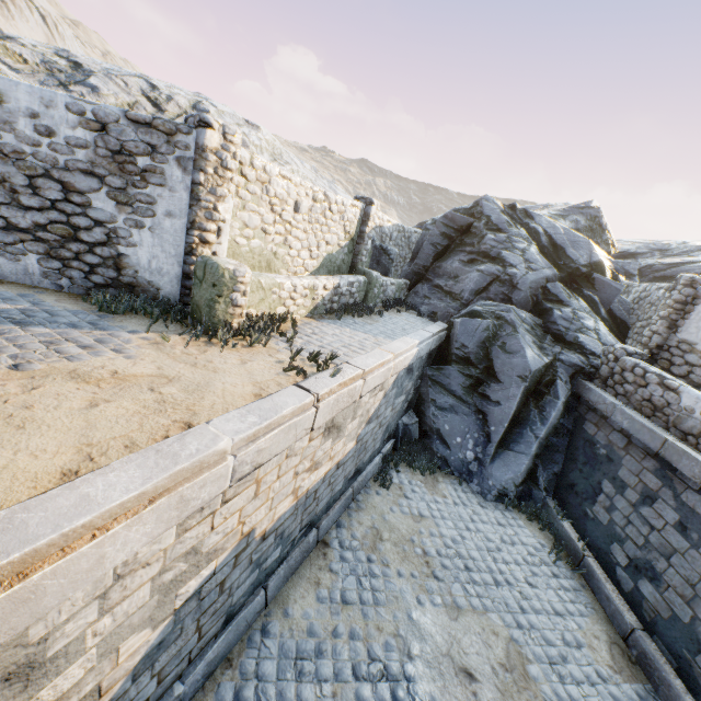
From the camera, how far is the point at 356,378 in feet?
18.0

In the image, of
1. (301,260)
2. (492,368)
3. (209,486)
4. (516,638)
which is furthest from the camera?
(492,368)

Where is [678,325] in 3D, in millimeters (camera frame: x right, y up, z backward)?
(7977, 599, -8523)

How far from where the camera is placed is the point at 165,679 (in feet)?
12.1

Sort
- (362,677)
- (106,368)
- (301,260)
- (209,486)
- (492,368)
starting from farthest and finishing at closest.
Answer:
1. (492,368)
2. (301,260)
3. (362,677)
4. (106,368)
5. (209,486)

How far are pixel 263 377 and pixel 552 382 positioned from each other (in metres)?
8.39

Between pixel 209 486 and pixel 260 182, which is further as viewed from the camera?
pixel 260 182

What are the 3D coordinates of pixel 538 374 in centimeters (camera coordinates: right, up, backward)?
(512, -64, -955)

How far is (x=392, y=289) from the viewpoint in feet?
42.4

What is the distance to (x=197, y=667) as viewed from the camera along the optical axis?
4.09 metres

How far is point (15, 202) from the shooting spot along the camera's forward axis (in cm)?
541

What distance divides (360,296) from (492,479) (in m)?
6.20

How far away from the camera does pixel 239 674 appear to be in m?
4.38

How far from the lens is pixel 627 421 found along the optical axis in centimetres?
774

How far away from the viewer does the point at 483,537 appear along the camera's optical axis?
7.69m

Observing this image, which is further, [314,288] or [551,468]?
[551,468]

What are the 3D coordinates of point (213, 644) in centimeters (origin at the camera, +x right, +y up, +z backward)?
(-170, -364, -434)

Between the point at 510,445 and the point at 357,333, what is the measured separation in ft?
16.9

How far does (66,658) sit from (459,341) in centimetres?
962

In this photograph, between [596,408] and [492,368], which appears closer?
[596,408]

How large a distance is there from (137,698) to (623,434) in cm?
953

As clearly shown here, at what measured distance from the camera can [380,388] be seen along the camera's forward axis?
273 inches

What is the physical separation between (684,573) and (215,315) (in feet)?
29.1
